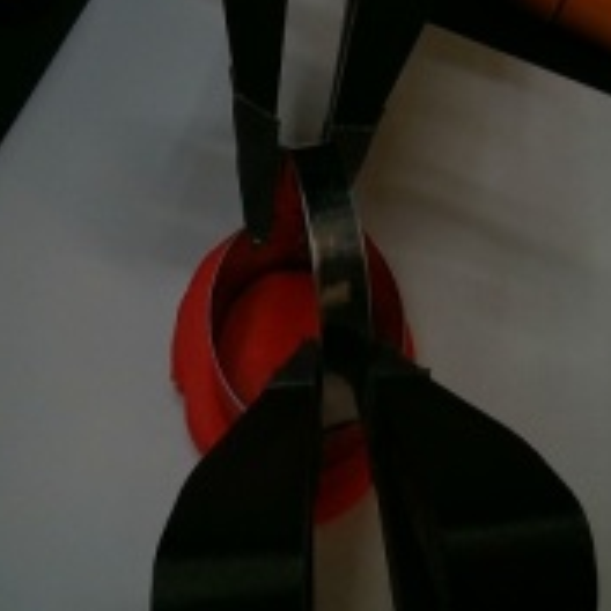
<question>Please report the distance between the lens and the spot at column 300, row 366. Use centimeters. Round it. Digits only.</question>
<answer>12</answer>
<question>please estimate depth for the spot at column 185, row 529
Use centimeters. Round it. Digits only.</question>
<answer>8</answer>
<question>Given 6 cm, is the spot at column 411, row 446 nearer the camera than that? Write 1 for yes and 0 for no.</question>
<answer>0</answer>
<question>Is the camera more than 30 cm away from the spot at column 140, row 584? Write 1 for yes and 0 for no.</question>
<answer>0</answer>
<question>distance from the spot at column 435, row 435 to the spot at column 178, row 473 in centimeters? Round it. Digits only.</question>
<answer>8</answer>
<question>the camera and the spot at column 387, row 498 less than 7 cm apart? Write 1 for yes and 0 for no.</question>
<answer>0</answer>
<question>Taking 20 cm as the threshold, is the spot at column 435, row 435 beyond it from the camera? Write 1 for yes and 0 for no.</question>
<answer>0</answer>
